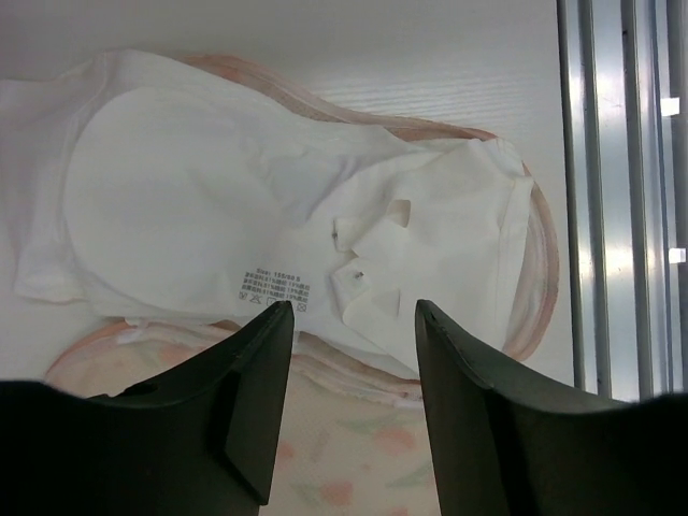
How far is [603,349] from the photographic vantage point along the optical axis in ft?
0.949

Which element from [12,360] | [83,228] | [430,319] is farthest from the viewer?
[12,360]

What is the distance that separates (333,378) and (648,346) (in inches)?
8.69

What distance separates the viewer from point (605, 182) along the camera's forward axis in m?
0.287

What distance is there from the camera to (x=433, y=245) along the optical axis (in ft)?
0.797

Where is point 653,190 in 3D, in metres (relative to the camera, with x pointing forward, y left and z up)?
(0.287, -0.210, 0.047)

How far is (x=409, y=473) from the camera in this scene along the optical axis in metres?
0.287

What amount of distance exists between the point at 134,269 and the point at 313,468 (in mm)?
174

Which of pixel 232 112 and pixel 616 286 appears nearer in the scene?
pixel 232 112

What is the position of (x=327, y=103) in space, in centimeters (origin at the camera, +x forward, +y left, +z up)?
(28.1, 1.5, 10.4)

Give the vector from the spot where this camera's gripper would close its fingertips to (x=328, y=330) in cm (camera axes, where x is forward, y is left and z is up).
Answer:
(9.2, 1.3, -2.2)

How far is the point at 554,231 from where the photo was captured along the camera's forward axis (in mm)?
288

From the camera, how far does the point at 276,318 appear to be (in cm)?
12.4

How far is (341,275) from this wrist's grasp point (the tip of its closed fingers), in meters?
0.093

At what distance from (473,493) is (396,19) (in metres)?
0.290

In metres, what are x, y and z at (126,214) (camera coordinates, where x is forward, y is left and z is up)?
(0.243, 0.130, 0.026)

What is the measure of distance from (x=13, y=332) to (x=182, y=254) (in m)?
0.140

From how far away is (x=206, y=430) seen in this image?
0.220 feet

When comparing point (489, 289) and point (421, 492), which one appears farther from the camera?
point (421, 492)

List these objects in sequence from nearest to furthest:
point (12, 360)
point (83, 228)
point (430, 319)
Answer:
1. point (430, 319)
2. point (83, 228)
3. point (12, 360)

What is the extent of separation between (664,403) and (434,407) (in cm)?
8.5

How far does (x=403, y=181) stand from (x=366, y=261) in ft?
0.169

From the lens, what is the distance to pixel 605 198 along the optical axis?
287 mm

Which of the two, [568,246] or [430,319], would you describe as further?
[568,246]

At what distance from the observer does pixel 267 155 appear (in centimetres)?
25.3

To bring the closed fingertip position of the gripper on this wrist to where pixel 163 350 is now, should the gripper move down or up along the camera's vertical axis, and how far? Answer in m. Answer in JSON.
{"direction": "down", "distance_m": 0.042}

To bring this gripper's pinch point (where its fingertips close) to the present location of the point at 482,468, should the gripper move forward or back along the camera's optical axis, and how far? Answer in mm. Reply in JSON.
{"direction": "back", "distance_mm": 78}
